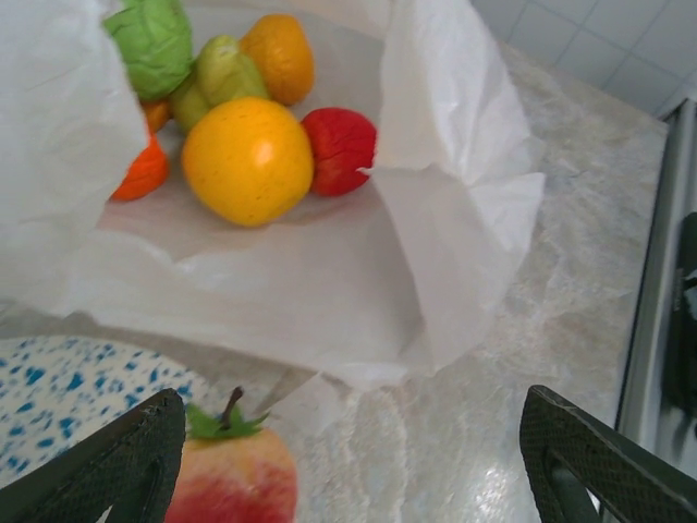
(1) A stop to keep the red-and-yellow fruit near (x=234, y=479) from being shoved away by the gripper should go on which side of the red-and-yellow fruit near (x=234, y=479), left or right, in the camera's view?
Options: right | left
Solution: left
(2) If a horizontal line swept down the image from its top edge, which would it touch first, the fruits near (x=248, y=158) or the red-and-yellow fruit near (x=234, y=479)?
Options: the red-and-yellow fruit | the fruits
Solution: the fruits
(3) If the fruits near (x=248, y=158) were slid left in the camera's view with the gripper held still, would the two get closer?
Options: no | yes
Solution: no
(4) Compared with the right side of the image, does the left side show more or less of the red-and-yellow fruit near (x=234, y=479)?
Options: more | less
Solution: more
